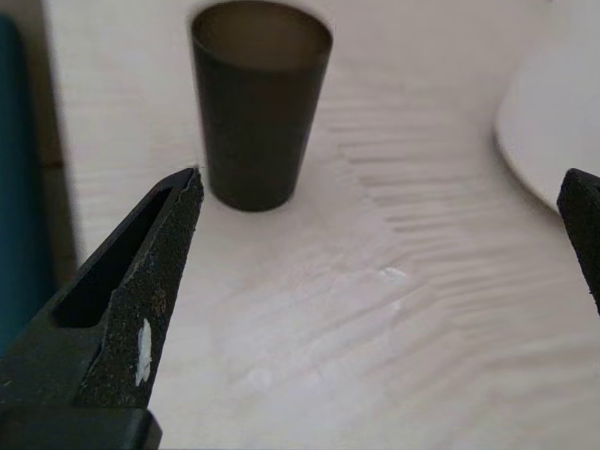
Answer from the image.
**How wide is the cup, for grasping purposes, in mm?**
~65 mm

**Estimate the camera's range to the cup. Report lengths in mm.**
~250 mm

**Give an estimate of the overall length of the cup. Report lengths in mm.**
~127 mm

